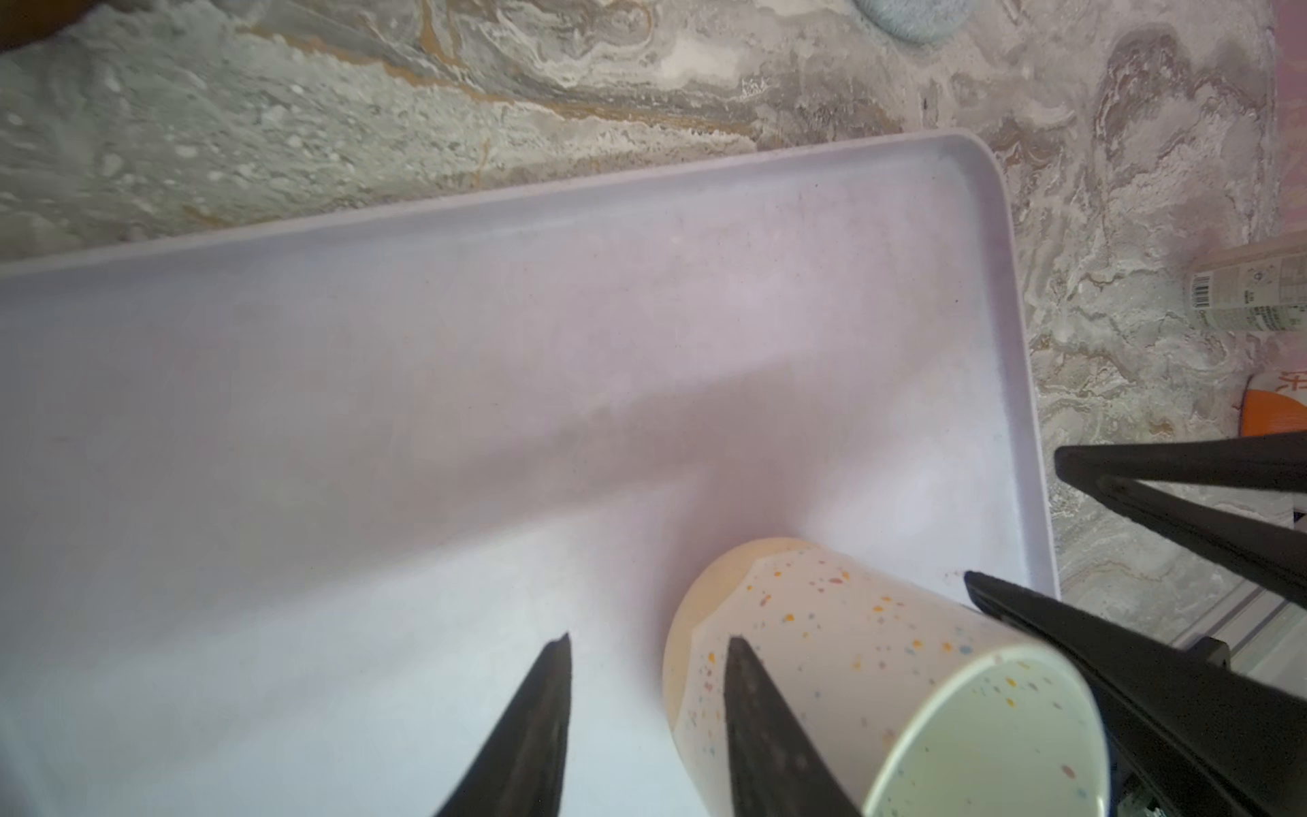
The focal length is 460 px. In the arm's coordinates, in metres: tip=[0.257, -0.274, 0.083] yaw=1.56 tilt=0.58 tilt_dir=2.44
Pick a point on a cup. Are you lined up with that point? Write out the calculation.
Cup: at (848, 636)
Spot straight below the gripper: (573, 552)
Error right in the picture: about 0.050 m
Error up in the picture: about -0.003 m
Picture right, in the arm's axes = (cos(yaw), sin(yaw)) = (cos(1.56), sin(1.56)) = (0.011, 1.000)
Picture up, in the arm's axes = (-sin(yaw), cos(yaw)) = (-1.000, 0.011)
Move = error right * picture right + error up * picture up = 0.050 * (0.011, 1.000) + (-0.003) * (-1.000, 0.011) = (0.004, 0.050) m
Target = tip + move = (0.257, -0.274) + (0.004, 0.050) = (0.261, -0.224) m
Distance to move = sqrt(0.004^2 + 0.050^2) = 0.050 m
Lined up (within 0.02 m)? 0.050 >= 0.02, so no
